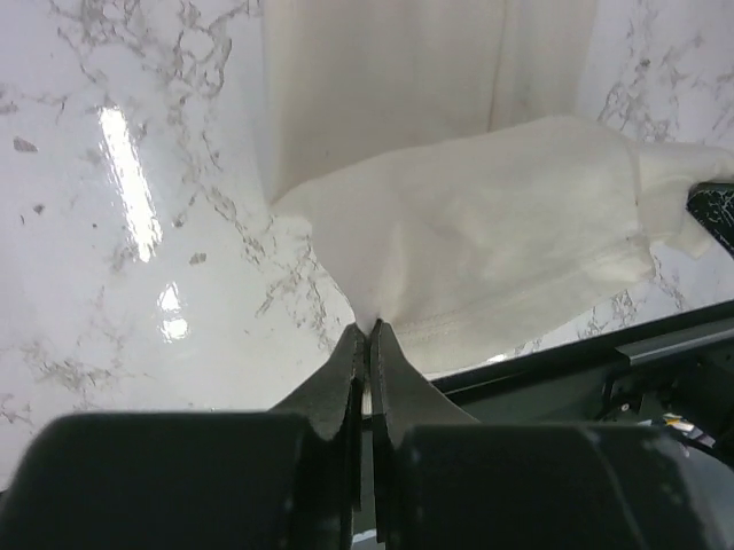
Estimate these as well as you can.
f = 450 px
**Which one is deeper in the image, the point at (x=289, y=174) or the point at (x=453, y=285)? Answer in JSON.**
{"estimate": "point at (x=289, y=174)"}

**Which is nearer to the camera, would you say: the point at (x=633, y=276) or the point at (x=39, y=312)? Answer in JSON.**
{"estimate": "point at (x=633, y=276)"}

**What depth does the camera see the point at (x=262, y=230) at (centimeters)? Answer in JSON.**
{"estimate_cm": 28.6}

